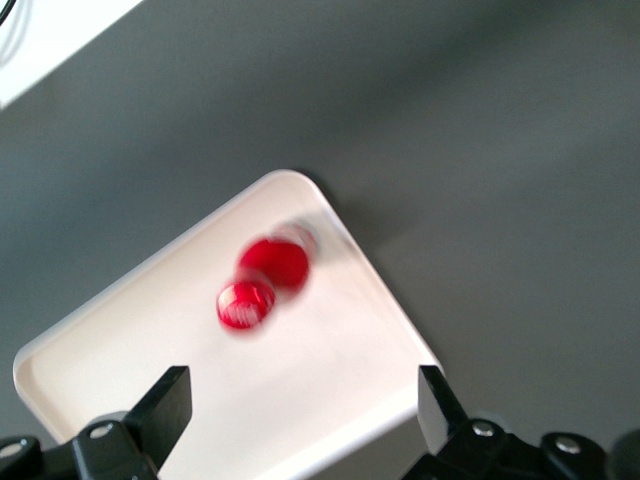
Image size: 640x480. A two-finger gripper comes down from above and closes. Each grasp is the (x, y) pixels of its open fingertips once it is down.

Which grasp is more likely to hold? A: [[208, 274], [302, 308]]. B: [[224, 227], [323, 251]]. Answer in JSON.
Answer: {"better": "A", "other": "misses"}

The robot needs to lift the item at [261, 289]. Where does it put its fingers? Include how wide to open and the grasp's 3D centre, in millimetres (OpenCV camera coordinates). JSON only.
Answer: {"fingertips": [[218, 266], [290, 318]], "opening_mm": 52, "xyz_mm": [-41, 31, 227]}

